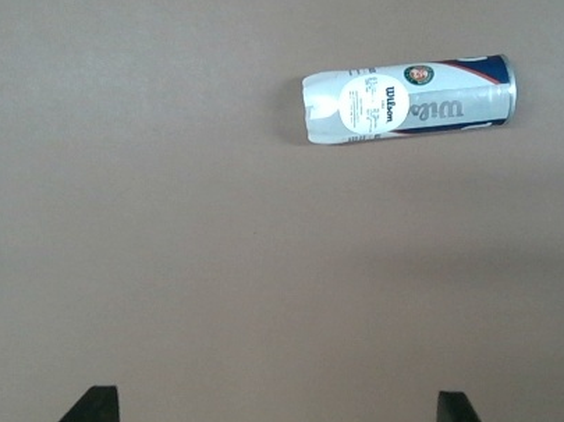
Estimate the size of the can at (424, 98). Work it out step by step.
Physical size ≈ 21.2 cm
Opposite edges: (306, 110), (516, 89)
Size in the image = √((516 - 306)² + (110 - 89)²) = 211 px
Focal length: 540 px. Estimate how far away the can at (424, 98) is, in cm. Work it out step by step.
Depth = focal length × physical size / size in the image = 540 × 21.2 / 211 = 54.3 cm
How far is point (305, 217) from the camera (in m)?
0.634
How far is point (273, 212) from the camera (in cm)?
63.2
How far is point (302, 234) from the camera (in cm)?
63.7
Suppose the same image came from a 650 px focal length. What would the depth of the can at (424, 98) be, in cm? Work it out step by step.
Depth = focal length × physical size / size in the image = 650 × 21.2 / 211 = 65.3 cm
